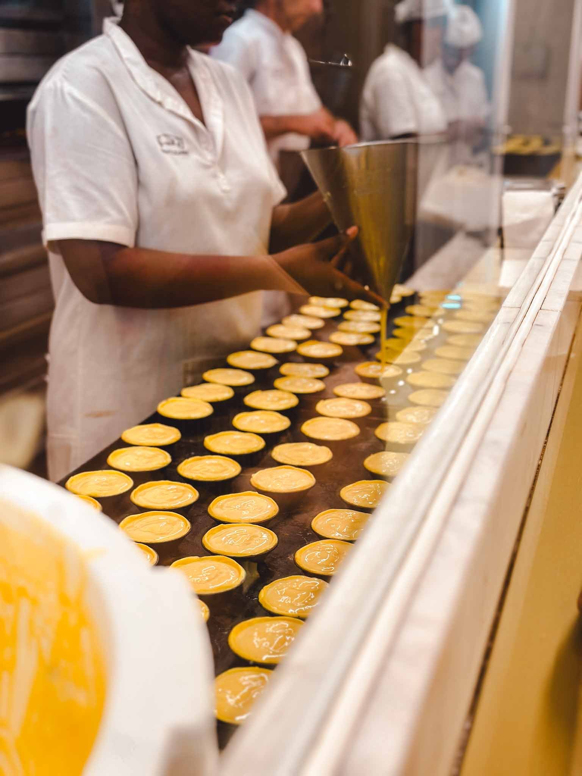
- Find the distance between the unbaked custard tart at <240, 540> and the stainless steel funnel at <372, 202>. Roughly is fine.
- That's roughly 0.5m.
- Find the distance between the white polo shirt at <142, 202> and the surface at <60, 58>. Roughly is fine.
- That's roughly 0.2m.
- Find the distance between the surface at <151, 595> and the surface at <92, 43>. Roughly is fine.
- That's roughly 0.9m.
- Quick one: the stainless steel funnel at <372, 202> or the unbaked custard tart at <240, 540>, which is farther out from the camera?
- That would be the stainless steel funnel.
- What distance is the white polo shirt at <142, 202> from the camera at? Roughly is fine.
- Around 1.5m.
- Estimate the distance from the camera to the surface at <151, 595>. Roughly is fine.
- 0.8m.
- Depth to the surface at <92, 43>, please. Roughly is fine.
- Roughly 1.4m.
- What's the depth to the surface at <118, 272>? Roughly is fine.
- Looks like 1.5m.
